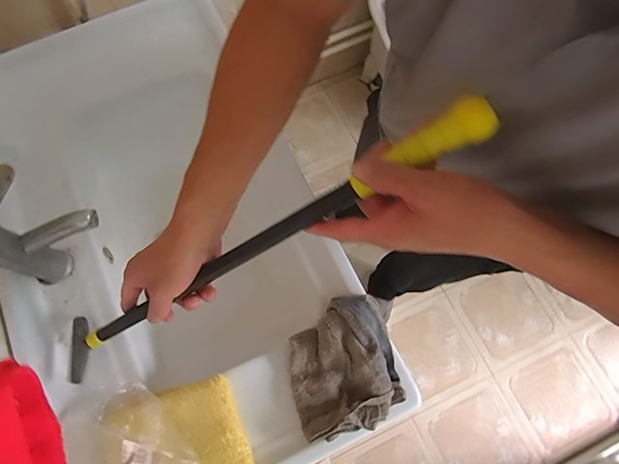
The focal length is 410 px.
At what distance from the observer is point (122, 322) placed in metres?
0.48

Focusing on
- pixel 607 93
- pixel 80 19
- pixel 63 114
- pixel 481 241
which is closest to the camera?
pixel 607 93

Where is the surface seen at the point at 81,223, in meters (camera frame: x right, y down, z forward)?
(-0.291, -0.011, 0.504)

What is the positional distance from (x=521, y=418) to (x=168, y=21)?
4.875 feet

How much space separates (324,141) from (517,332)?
3.170ft

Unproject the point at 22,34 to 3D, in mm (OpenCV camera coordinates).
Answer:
(-702, -482, 955)

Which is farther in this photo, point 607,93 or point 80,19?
point 80,19

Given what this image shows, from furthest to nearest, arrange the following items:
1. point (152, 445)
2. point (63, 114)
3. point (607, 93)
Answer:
point (63, 114) → point (152, 445) → point (607, 93)

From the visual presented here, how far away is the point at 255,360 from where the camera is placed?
22.38 inches

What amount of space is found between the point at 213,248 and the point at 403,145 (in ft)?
0.70

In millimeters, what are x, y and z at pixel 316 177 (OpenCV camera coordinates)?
(23, -210, 1590)

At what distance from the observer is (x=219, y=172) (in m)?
0.38

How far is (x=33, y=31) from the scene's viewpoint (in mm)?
963

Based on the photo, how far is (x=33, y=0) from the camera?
89.5cm

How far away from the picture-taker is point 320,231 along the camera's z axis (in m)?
0.36

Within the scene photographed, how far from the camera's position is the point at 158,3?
0.71 m

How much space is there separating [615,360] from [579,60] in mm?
1546

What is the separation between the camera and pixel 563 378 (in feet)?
4.52

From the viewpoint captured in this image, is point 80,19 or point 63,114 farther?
point 80,19

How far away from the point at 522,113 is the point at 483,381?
1.28m

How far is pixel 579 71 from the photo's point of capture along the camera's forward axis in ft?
0.81

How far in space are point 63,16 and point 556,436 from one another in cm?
183.9

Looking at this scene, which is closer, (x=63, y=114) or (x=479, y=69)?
(x=479, y=69)
